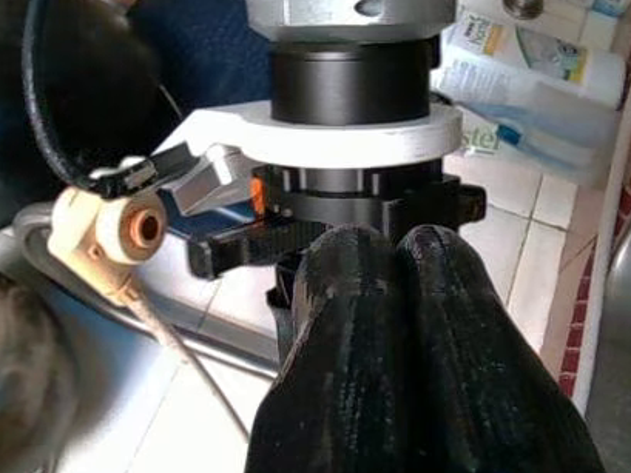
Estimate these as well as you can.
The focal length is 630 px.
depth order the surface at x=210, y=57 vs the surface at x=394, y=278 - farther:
The surface at x=210, y=57
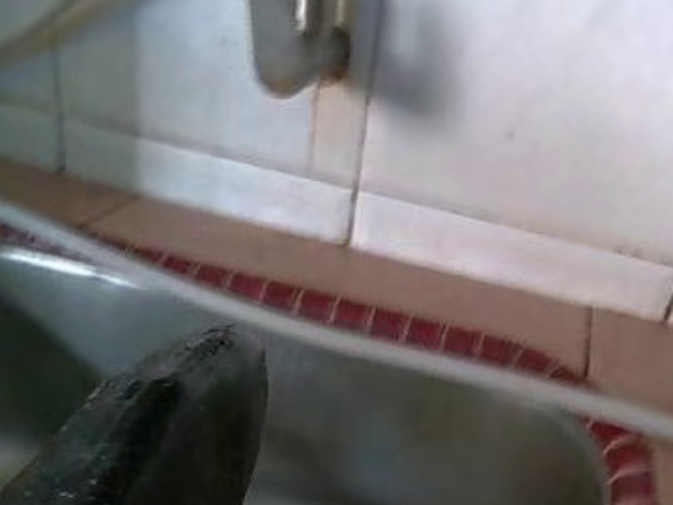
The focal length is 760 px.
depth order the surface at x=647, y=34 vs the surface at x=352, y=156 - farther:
The surface at x=352, y=156
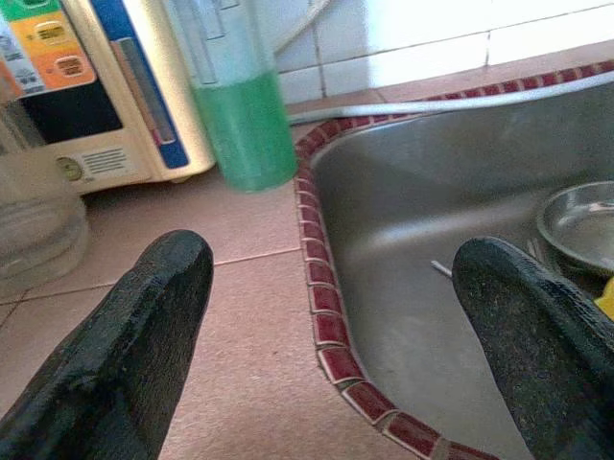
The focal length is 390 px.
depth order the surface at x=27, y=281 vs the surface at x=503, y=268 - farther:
The surface at x=27, y=281
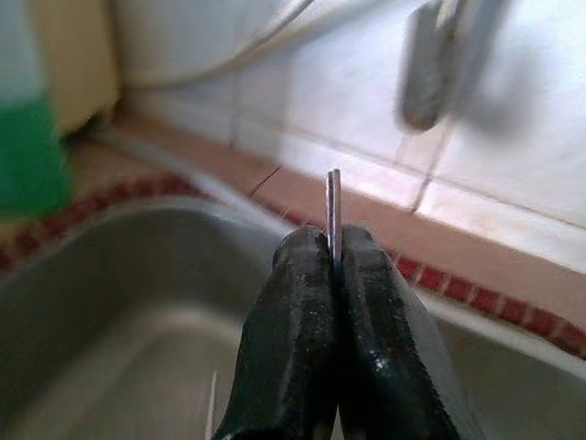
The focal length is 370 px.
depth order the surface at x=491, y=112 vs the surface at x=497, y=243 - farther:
The surface at x=497, y=243
